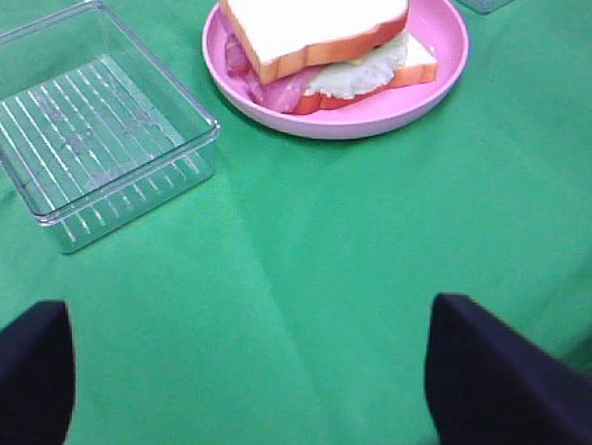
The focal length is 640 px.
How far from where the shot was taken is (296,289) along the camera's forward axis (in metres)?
0.409

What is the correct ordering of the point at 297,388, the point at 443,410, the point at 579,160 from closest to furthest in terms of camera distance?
the point at 443,410 → the point at 297,388 → the point at 579,160

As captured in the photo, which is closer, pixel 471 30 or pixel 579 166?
pixel 579 166

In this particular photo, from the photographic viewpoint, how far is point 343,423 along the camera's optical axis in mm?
363

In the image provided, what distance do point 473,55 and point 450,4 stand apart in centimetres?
4.6

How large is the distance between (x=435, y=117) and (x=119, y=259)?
25.9 cm

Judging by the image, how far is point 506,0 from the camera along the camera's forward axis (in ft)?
1.896

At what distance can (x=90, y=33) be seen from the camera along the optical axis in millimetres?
519

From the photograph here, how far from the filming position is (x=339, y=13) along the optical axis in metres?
0.482

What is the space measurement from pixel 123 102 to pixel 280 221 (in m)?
0.172

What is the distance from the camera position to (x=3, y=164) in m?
0.404

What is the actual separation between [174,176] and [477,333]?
1.149 ft

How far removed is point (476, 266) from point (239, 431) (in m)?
0.179

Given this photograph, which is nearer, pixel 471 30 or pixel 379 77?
pixel 379 77

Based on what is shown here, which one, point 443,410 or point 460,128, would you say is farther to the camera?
point 460,128

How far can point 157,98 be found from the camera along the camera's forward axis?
1.618 ft

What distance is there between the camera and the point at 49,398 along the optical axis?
0.347 feet

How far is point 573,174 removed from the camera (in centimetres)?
46.8

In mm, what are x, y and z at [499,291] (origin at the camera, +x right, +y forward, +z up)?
(124, 414, -41)

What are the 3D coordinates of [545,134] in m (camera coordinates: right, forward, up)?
(0.183, 0.491, 0.066)

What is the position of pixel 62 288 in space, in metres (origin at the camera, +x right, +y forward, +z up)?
(-0.149, 0.406, -0.042)

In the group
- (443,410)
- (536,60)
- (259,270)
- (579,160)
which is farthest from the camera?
(536,60)

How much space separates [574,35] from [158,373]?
0.438 m
